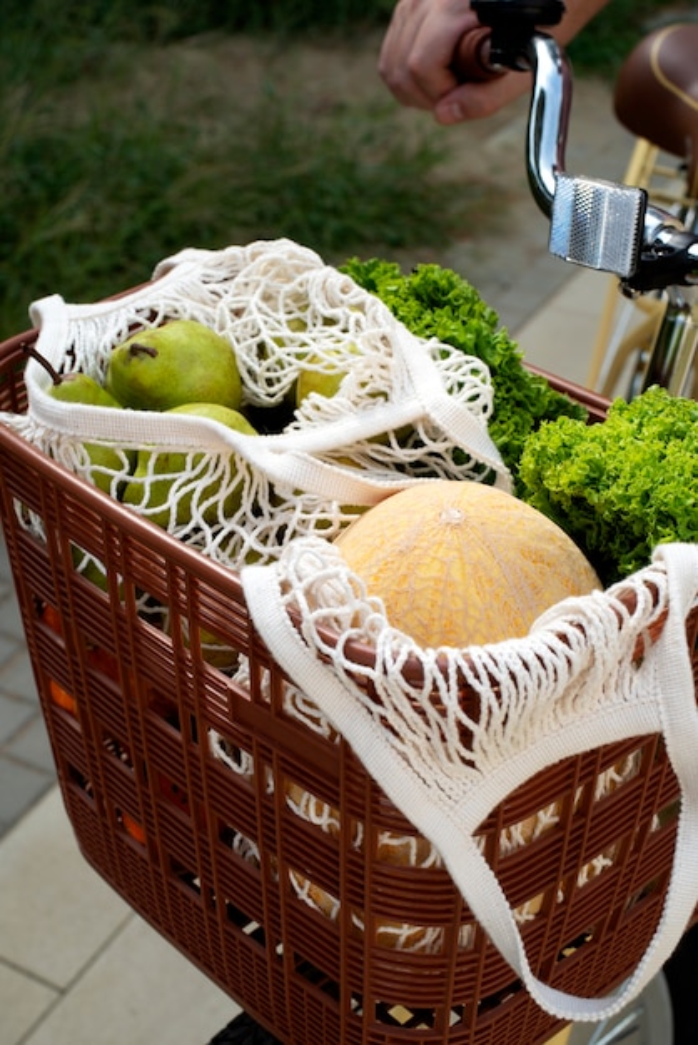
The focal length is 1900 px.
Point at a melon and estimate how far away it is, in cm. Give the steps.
Pixel: (463, 563)
Edge pixels: (339, 546), (596, 580)
Span in pixels = √((596 − 339)² + (580 − 546)²) = 259 px
True span ≈ 13.4 cm
Depth = focal length × true span / span in pixels = 1900 × 13.4 / 259 = 98.3 cm
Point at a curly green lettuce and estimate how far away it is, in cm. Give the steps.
Pixel: (473, 338)
Edge pixels: (354, 257), (543, 419)
Span in pixels = √((543 − 354)² + (419 − 257)²) = 249 px
True span ≈ 15.1 cm
Depth = focal length × true span / span in pixels = 1900 × 15.1 / 249 = 115.2 cm
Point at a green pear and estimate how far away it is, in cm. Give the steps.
Pixel: (174, 368)
Edge pixels: (107, 369), (236, 366)
Span in pixels = √((236 − 107)² + (369 − 366)²) = 129 px
True span ≈ 7.8 cm
Depth = focal length × true span / span in pixels = 1900 × 7.8 / 129 = 114.9 cm
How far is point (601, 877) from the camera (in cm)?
104.0
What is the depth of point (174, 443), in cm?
104.2
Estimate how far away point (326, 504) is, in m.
1.059
